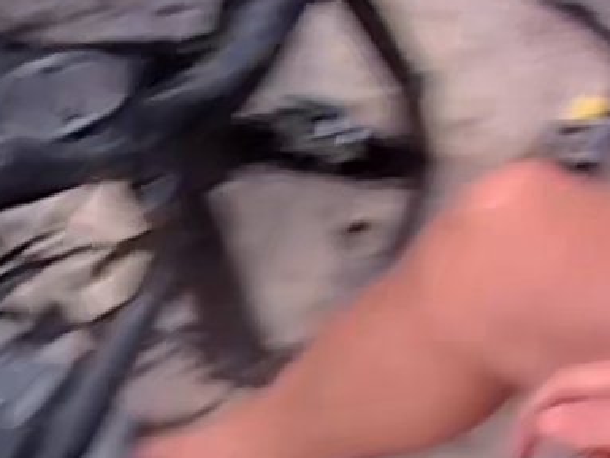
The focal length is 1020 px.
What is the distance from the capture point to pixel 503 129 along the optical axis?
100.3 centimetres

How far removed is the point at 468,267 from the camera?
0.529 metres

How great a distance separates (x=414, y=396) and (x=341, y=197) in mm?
401

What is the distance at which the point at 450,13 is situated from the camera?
104.7 cm

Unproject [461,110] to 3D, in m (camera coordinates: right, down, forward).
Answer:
(0.154, -0.116, 0.997)

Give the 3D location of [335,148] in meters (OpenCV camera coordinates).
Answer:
(0.029, -0.074, 0.958)

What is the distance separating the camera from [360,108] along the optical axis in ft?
3.207

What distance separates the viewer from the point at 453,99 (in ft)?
3.266

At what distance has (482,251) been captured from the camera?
0.525 m

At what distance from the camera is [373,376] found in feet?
1.957

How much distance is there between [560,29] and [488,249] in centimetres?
55.7

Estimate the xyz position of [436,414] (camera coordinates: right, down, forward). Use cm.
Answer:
(7.8, 11.0, 59.7)

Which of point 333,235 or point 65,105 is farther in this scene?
point 333,235

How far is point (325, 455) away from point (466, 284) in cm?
20.6

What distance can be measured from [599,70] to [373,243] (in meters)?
0.294

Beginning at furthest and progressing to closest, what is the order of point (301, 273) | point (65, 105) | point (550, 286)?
point (301, 273) > point (550, 286) > point (65, 105)

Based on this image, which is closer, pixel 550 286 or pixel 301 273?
pixel 550 286

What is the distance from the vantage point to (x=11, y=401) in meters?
0.369

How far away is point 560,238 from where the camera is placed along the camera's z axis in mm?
514

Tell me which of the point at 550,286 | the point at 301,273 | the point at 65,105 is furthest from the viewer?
the point at 301,273

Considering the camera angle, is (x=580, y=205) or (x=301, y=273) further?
(x=301, y=273)

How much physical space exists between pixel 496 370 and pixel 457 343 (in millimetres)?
27

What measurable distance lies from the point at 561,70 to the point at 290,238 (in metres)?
0.321
